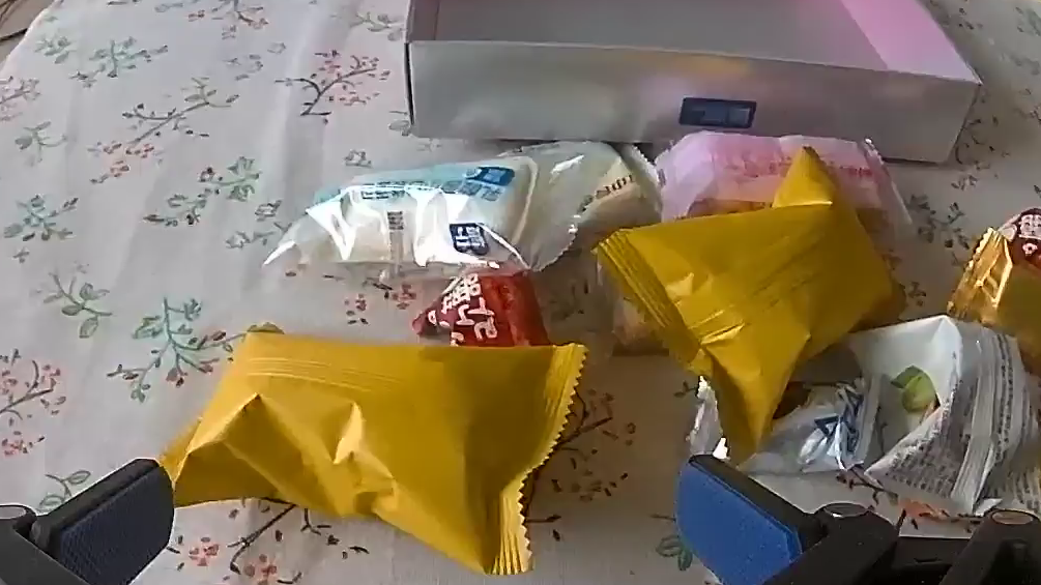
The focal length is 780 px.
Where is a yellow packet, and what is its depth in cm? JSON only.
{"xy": [427, 440], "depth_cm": 18.9}
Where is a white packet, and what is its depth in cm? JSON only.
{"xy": [514, 211], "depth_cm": 23.5}
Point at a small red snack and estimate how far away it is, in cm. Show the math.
Pixel: (479, 309)
Endpoints: (425, 309), (540, 309)
Apparent size = 540 - 425 = 115 px
Real size ≈ 3.6 cm
Depth = focal length × real size / apparent size = 780 × 3.6 / 115 = 24.4 cm
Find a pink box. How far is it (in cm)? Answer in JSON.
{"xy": [571, 10], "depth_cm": 38.3}
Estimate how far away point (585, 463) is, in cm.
23.0
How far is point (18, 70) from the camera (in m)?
0.402
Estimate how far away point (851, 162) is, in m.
0.263
